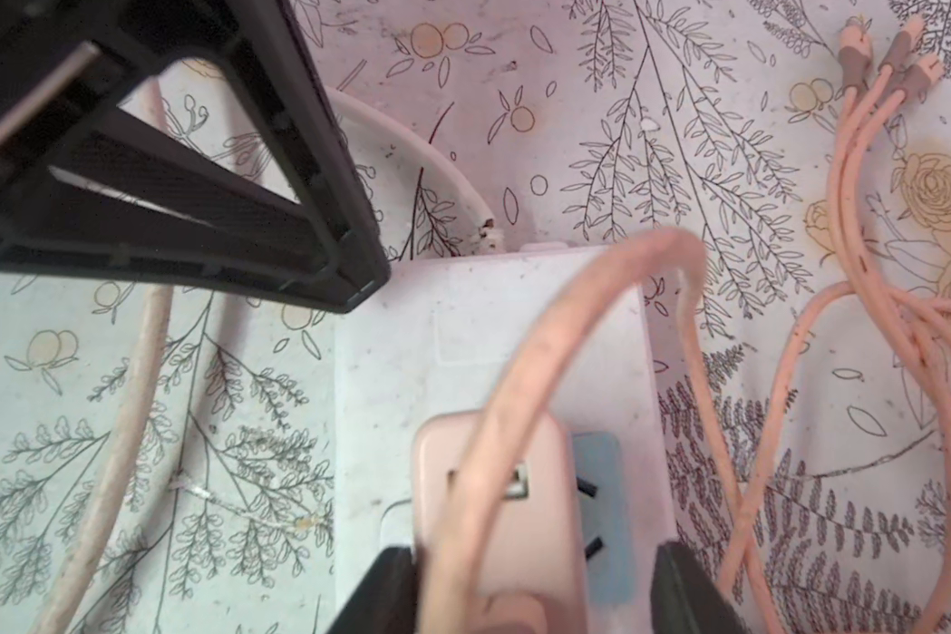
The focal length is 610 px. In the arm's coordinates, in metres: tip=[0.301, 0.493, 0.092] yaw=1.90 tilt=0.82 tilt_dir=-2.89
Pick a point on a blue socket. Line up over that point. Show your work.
Blue socket: pixel (606, 533)
Spot straight below the gripper: (526, 584)
Offset right in the picture ≈ 0.022 m
Offset up in the picture ≈ 0.003 m
Picture right, in the arm's axes = (cos(yaw), sin(yaw)) = (cos(1.90), sin(1.90)) = (-0.323, 0.946)
Picture up, in the arm's axes = (-sin(yaw), cos(yaw)) = (-0.946, -0.323)
Move = offset right × picture right + offset up × picture up = 0.022 × (-0.323, 0.946) + 0.003 × (-0.946, -0.323) = (-0.010, 0.020) m
Target = tip + move = (0.301, 0.493) + (-0.010, 0.020) = (0.291, 0.513) m
Distance to move = √((-0.010)² + 0.020²) = 0.022 m
Already lined up (within 0.02 m)? 0.022 ≥ 0.02, so no
